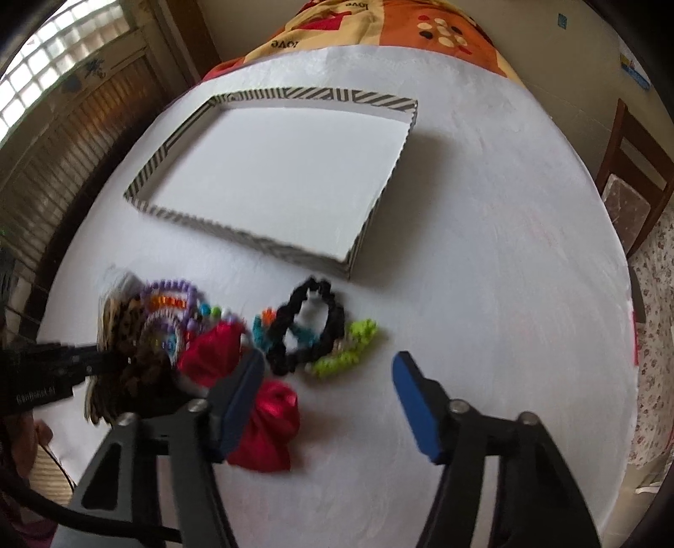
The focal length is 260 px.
1. How wide does the hand have to open to take the black scrunchie?
a. 0.053 m
b. 0.106 m
a.
2. Range to the black scrunchie?
a. 0.305 m
b. 0.151 m
c. 0.037 m
d. 0.075 m
b.
